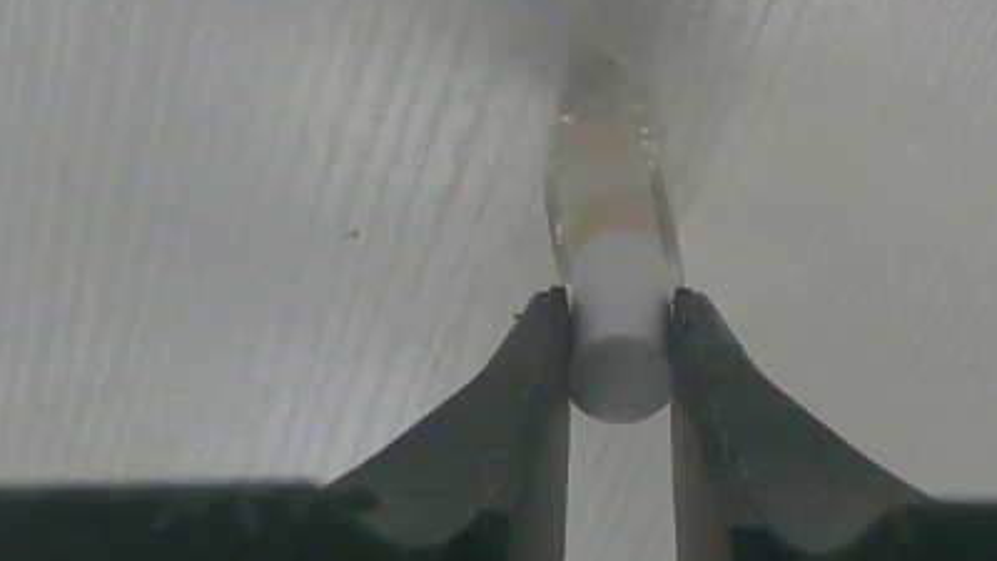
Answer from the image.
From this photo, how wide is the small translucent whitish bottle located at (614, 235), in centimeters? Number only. 2.0
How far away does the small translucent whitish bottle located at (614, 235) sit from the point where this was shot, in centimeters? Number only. 15.7
